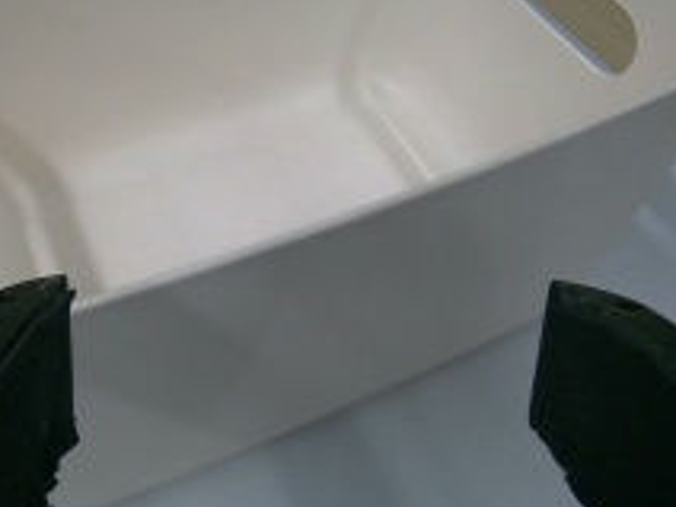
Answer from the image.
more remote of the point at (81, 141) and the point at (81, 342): point at (81, 141)
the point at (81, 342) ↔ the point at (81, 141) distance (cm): 21
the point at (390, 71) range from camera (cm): 36
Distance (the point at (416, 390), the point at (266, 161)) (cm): 13
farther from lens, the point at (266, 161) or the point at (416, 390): point at (266, 161)
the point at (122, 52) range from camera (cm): 30
